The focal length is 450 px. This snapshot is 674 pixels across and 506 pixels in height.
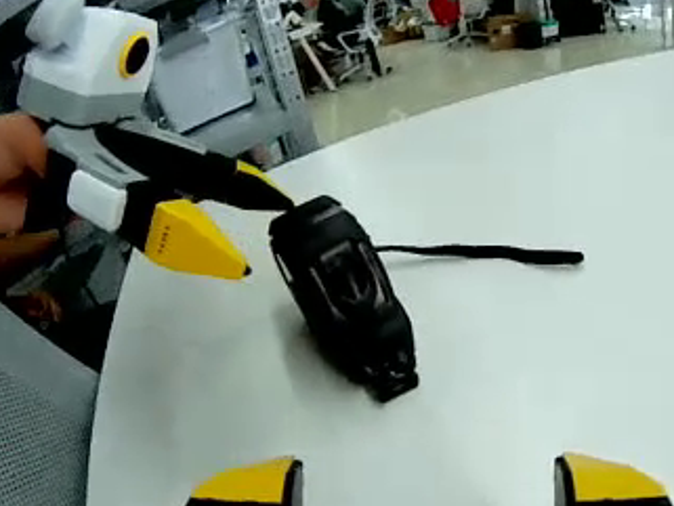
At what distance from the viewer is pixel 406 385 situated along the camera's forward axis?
0.209m

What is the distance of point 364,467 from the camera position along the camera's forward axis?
18.9 cm

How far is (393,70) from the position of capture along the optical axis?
4.205 meters

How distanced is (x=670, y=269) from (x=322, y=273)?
206 millimetres

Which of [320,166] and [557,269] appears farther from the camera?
[320,166]

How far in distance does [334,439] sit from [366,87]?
13.276 feet

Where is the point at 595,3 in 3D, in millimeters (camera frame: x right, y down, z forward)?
(2525, -2650, 3497)

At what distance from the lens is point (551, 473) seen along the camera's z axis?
0.500 ft

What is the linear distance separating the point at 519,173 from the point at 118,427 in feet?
1.230

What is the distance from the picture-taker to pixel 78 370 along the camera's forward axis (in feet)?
1.013

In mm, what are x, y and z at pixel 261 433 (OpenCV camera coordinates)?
(-44, 95, 224)

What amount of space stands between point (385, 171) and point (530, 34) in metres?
4.319

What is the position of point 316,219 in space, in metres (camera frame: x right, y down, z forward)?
(-0.010, -0.016, 0.211)

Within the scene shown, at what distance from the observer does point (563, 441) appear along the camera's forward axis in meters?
0.161

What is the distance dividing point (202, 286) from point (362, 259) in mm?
214

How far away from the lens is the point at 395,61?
179.10 inches

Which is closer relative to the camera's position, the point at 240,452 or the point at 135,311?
the point at 240,452

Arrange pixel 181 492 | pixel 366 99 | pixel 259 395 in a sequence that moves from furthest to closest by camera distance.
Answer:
pixel 366 99, pixel 259 395, pixel 181 492

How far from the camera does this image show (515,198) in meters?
0.328

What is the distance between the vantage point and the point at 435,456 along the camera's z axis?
0.592 feet

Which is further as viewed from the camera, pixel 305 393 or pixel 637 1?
pixel 637 1

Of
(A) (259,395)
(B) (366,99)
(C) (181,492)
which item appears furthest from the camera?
(B) (366,99)

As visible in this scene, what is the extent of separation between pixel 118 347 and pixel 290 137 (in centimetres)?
57.1
